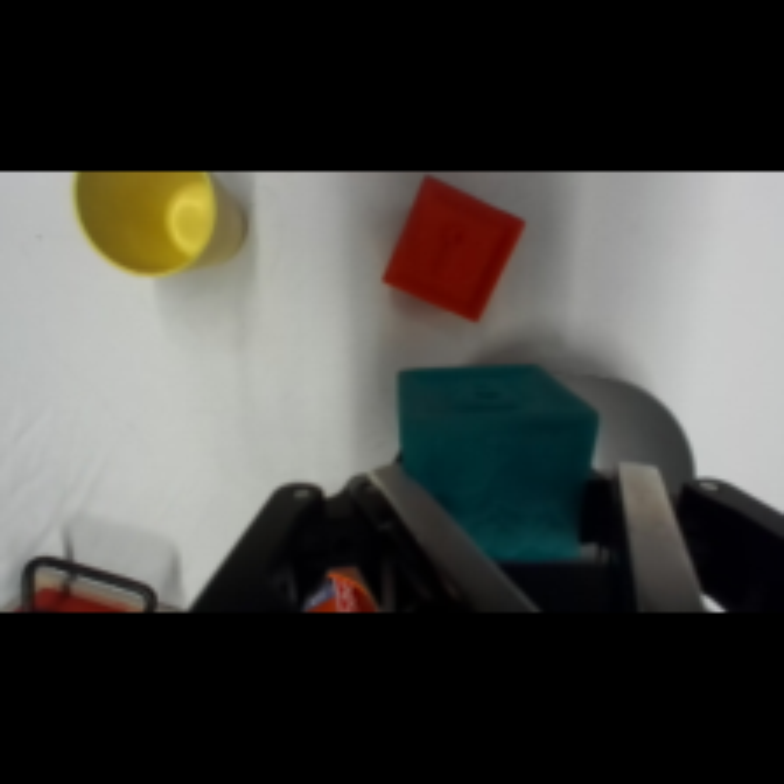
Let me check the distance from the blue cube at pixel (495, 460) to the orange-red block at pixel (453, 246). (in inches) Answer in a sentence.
As the crow flies, the blue cube at pixel (495, 460) to the orange-red block at pixel (453, 246) is 5.2 in.
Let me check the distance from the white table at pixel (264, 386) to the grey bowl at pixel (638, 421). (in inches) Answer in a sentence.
As the crow flies, the white table at pixel (264, 386) to the grey bowl at pixel (638, 421) is 11.0 in.
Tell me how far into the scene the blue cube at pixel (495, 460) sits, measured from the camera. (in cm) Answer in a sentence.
The blue cube at pixel (495, 460) sits 11.5 cm from the camera.
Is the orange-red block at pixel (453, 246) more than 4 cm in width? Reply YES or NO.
YES.
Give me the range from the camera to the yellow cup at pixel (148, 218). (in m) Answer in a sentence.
The camera is separated from the yellow cup at pixel (148, 218) by 0.289 m.
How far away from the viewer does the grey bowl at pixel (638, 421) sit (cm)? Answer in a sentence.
Looking through the camera, the grey bowl at pixel (638, 421) is about 30.1 cm away.
